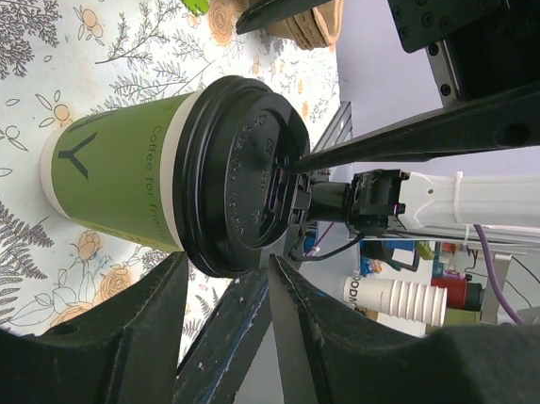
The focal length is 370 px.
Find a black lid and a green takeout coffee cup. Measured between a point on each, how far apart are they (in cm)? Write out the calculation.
Black lid: pixel (239, 200), depth ≈ 14.7 cm
Green takeout coffee cup: pixel (174, 173), depth ≈ 13.6 cm
Gap across the image ≈ 2.6 cm
Depth gap = 14.7 - 13.6 = 1.1 cm
Total distance = √(gap across the image² + depth gap²) = √(2.6² + 1.1²) = 2.8 cm
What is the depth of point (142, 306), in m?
0.088
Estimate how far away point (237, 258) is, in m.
0.151
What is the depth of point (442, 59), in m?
0.170
